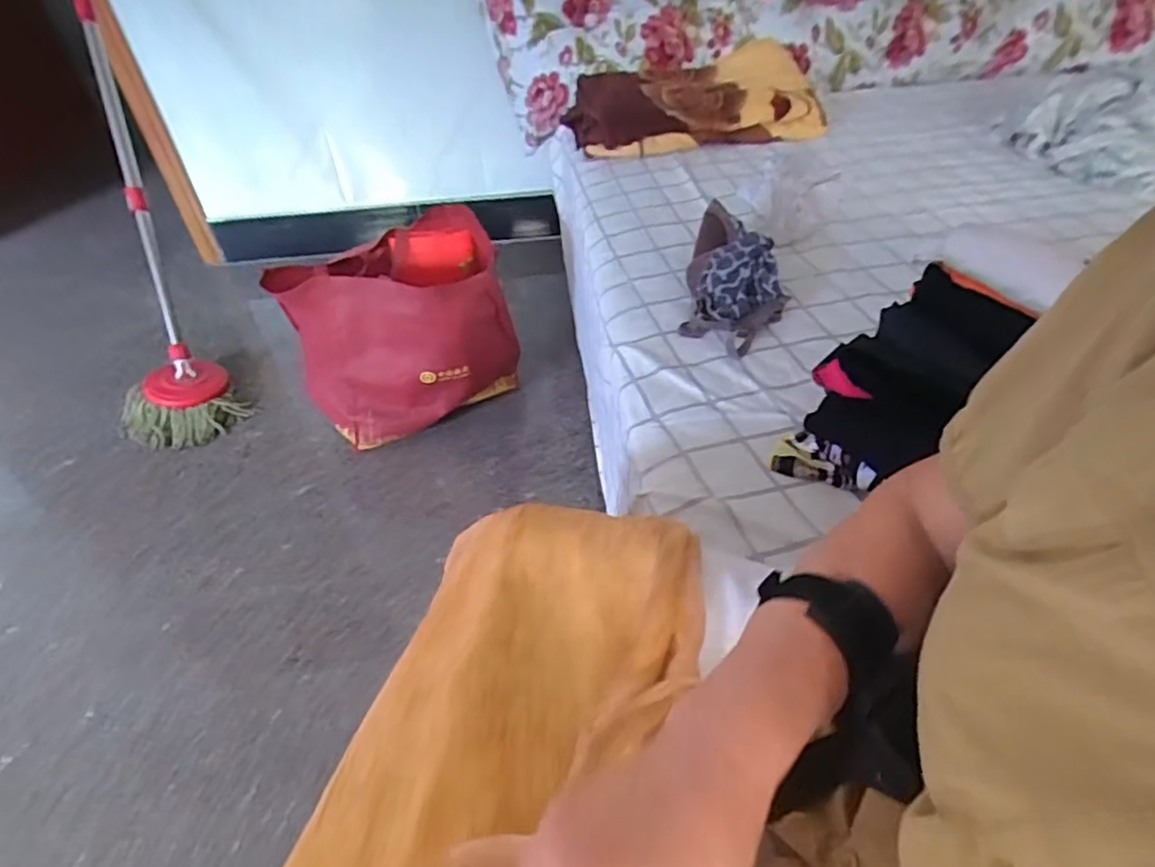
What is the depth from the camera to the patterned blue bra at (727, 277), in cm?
82.3
